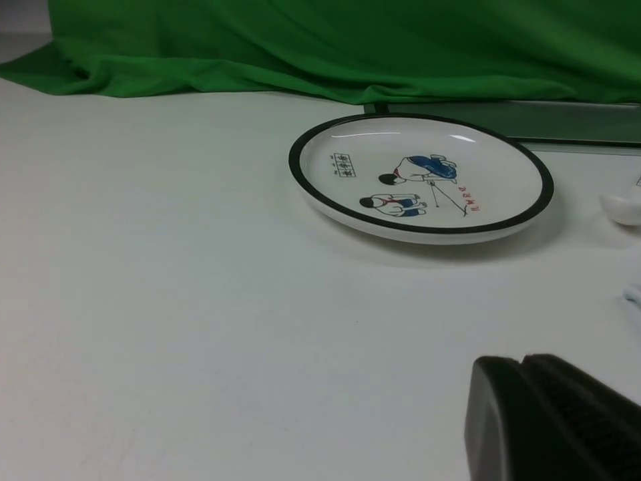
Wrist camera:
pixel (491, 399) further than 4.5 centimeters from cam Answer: Yes
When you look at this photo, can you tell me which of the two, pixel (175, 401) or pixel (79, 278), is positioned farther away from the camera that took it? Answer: Pixel (79, 278)
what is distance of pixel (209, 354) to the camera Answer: 31.1 centimeters
